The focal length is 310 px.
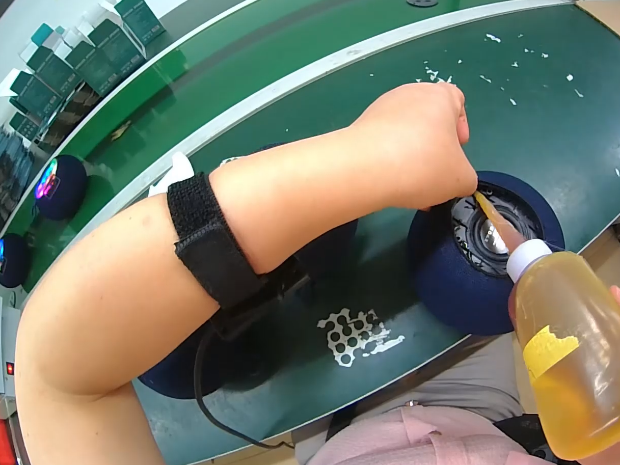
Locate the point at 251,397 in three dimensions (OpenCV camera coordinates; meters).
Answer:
(-0.066, 0.171, 0.292)

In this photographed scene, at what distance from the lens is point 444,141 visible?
5.47 inches

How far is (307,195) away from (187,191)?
49 millimetres

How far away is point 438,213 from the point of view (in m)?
0.21

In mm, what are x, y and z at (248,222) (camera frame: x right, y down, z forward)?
(-24, -4, 121)

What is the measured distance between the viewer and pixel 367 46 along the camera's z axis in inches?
16.99

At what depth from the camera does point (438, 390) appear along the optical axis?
37.8cm

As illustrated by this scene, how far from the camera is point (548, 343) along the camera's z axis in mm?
97

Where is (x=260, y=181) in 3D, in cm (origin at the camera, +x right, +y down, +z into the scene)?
(-2.0, -2.0, 12.0)

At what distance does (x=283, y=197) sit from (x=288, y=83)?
387 millimetres

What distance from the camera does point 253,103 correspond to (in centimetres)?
44.6

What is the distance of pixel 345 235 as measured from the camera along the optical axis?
32.2 centimetres

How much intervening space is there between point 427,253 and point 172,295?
17.2 centimetres

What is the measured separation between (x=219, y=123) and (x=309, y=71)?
15.8 cm

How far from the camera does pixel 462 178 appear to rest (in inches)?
5.79

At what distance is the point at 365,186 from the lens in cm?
12.7
